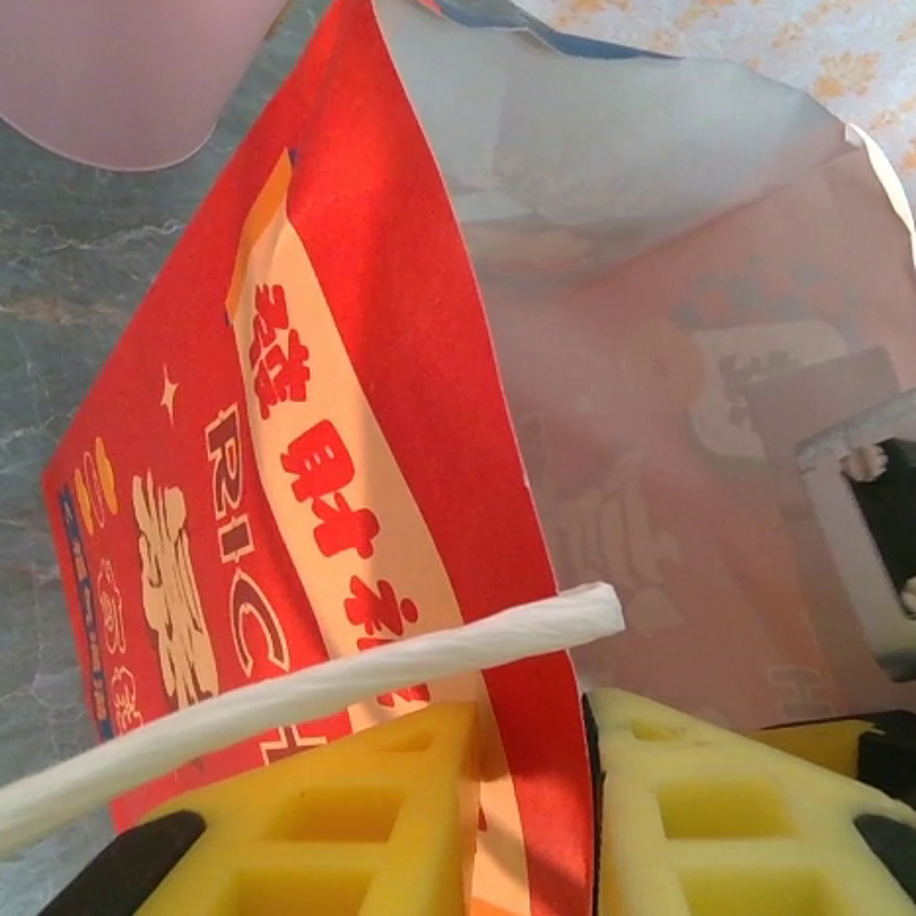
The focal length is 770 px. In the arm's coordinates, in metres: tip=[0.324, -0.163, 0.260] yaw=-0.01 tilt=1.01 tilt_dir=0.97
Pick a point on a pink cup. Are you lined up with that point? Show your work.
Pink cup: at (112, 71)
Going straight down, the gripper lands at: (529, 732)
Offset right in the picture ~ -0.039 m
Offset up in the picture ~ 0.221 m
Picture right, in the arm's axes = (cos(yaw), sin(yaw)) = (cos(-0.01), sin(-0.01)) = (1.000, -0.010)
Picture up, in the arm's axes = (-sin(yaw), cos(yaw)) = (0.010, 1.000)
Move = offset right * picture right + offset up * picture up = -0.039 * (1.000, -0.010) + 0.221 * (0.010, 1.000) = (-0.037, 0.221) m
Target = tip + move = (0.324, -0.163) + (-0.037, 0.221) = (0.287, 0.058) m
Length of the move = sqrt((-0.037)**2 + 0.221**2) = 0.224 m
Lined up (within 0.02 m)? 0.224 >= 0.02, so no
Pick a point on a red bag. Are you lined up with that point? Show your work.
Red bag: at (283, 489)
Going straight down, the gripper lands at: (529, 732)
Offset right in the picture ~ -0.012 m
Offset up in the picture ~ 0.040 m
Picture right, in the arm's axes = (cos(yaw), sin(yaw)) = (cos(-0.01), sin(-0.01)) = (1.000, -0.010)
Picture up, in the arm's axes = (-sin(yaw), cos(yaw)) = (0.010, 1.000)
Move = offset right * picture right + offset up * picture up = -0.012 * (1.000, -0.010) + 0.040 * (0.010, 1.000) = (-0.012, 0.040) m
Target = tip + move = (0.324, -0.163) + (-0.012, 0.040) = (0.312, -0.123) m
Length of the move = sqrt((-0.012)**2 + 0.040**2) = 0.042 m
Lined up (within 0.02 m)? 0.042 >= 0.02, so no
